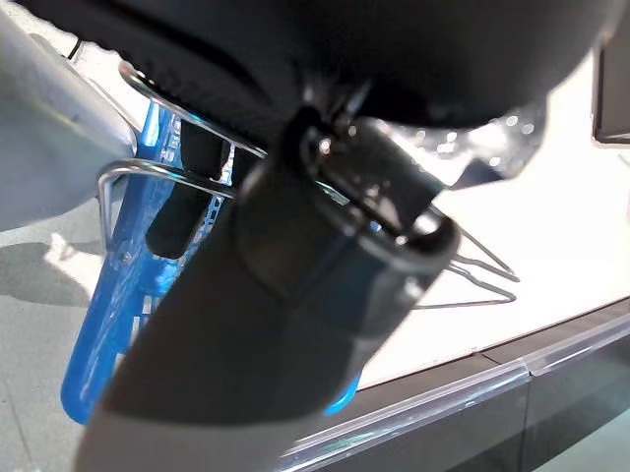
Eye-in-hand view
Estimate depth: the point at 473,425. 0.647 meters
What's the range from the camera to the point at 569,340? 0.825 meters
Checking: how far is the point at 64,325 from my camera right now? 0.461 meters
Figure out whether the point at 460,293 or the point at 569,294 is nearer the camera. the point at 460,293
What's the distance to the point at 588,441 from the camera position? 0.846 meters
